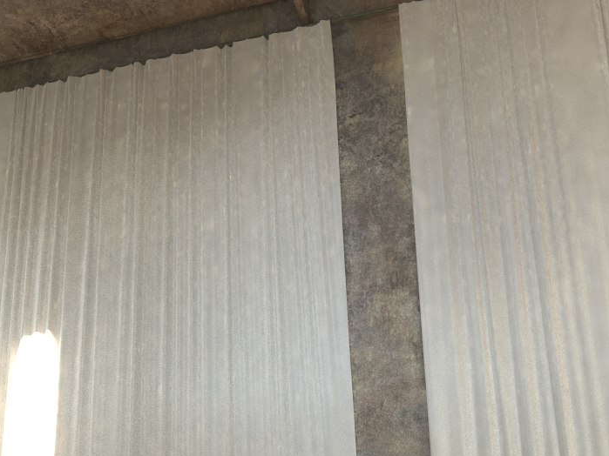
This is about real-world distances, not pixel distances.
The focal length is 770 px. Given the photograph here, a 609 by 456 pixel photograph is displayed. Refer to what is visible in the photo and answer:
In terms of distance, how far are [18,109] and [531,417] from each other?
29.9 feet

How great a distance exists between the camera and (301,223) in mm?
10383

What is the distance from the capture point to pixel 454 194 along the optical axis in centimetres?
1012

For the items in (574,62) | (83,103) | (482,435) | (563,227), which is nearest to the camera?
(482,435)

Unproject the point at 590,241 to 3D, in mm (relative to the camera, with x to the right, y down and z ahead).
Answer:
(3380, 179, 9344)

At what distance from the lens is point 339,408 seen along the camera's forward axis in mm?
9259

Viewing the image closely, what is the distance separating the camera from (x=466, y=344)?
9.27 m

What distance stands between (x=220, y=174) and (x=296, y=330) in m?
2.65

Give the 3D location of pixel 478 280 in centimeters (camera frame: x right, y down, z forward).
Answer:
(212, 65, 945)

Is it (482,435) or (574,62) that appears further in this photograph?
(574,62)

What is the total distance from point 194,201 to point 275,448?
3768mm

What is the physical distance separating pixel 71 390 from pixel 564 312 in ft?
21.3

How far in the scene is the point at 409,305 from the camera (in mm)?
9744

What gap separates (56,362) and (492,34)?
7.47 m

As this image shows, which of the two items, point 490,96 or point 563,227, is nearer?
point 563,227

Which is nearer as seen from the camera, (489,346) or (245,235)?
(489,346)

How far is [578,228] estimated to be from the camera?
9.47 meters

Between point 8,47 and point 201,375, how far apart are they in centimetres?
666

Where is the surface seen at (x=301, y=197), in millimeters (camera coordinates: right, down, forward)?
(-52, -406, 10547)

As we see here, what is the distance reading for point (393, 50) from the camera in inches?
447

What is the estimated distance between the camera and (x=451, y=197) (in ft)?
33.1

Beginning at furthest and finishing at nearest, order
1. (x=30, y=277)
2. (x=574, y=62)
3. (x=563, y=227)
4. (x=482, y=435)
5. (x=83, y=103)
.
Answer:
(x=83, y=103) > (x=30, y=277) > (x=574, y=62) > (x=563, y=227) > (x=482, y=435)

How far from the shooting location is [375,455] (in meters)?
9.06
